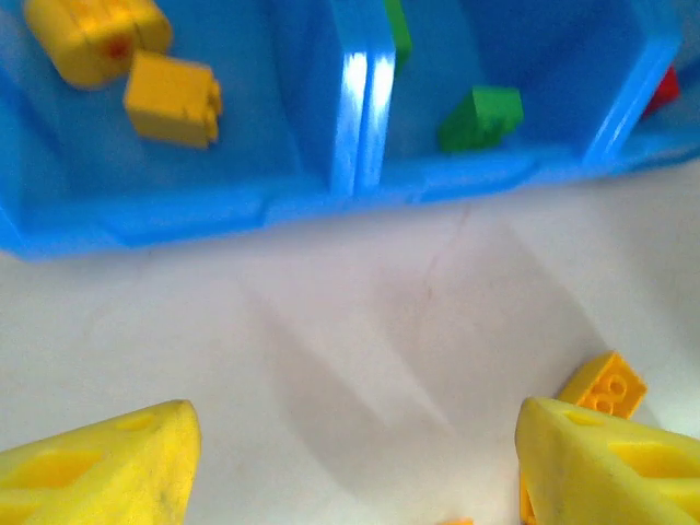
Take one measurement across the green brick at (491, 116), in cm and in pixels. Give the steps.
Real size: about 4.9 cm
Edges: (442, 123), (523, 113)
Size in the image = sqrt((523 - 442)^2 + (123 - 113)^2) = 82 px
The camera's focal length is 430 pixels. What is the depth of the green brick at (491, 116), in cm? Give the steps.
Depth = focal length * real size / size in the image = 430 * 4.9 / 82 = 25.7 cm
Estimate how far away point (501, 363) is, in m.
0.269
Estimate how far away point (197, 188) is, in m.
0.192
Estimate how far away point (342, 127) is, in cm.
18.0
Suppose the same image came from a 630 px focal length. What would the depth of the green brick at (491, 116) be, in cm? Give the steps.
Depth = focal length * real size / size in the image = 630 * 4.9 / 82 = 37.6 cm
